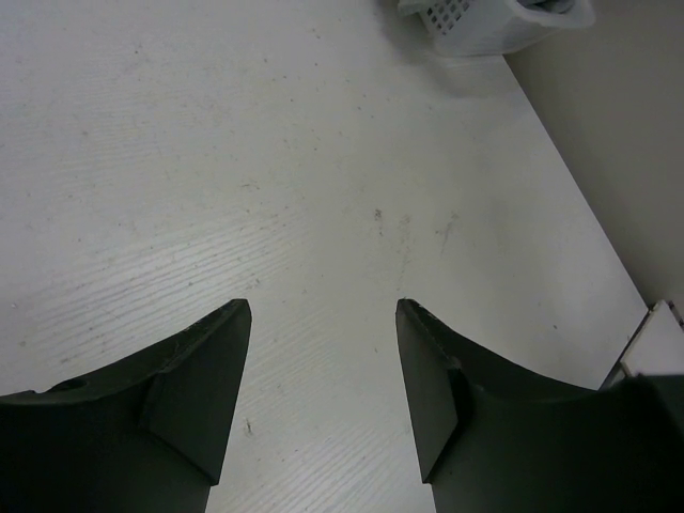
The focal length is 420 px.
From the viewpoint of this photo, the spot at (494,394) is 6.3 cm away.
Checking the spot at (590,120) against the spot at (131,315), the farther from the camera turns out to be the spot at (590,120).
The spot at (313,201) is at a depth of 32.6 cm.
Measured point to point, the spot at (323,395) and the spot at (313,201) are 14.5 cm apart.
